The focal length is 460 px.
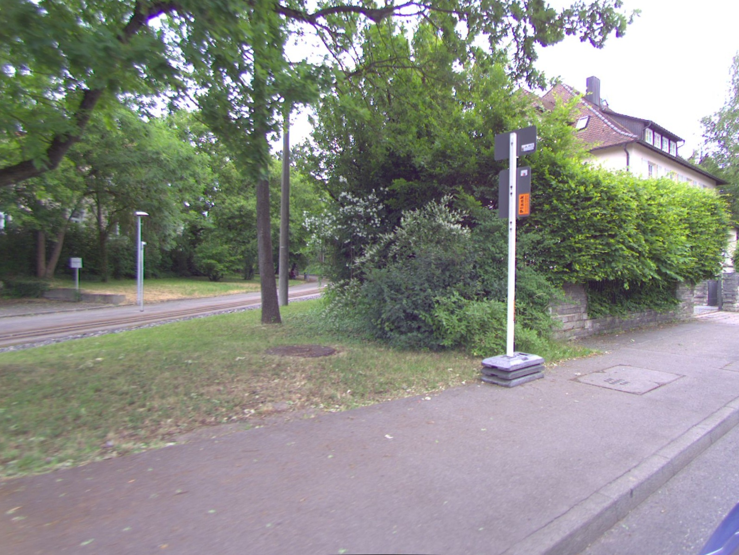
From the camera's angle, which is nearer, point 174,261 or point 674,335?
point 674,335

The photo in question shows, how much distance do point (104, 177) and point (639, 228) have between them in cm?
2745

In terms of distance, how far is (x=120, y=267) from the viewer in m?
29.6

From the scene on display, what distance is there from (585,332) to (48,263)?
81.9 feet

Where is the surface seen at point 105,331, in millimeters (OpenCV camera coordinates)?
(-5586, 1103, 9966)

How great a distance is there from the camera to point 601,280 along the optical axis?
1030 centimetres

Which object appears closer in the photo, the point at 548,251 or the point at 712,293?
the point at 548,251

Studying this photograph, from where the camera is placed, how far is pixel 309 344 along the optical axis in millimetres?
7474

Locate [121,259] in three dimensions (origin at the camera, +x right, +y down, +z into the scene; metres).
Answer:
(-15.47, -1.11, 29.24)

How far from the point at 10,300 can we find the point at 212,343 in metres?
18.5

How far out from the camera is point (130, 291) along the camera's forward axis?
76.0 ft

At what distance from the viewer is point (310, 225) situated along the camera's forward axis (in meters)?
11.6

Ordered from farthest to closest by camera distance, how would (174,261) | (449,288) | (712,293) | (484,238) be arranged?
(174,261) > (712,293) > (484,238) > (449,288)

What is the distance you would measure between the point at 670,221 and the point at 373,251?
6.65 meters

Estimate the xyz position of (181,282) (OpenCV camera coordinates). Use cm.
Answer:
(-1181, 28, 2942)

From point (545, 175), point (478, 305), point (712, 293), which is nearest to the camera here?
point (478, 305)

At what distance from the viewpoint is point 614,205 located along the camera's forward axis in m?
8.52

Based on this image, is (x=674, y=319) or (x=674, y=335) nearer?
(x=674, y=335)

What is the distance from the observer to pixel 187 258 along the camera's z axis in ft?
129

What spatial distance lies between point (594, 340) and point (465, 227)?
3.19 meters

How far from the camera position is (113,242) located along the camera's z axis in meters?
29.6

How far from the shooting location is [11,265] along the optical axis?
22520 mm

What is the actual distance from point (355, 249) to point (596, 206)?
642cm
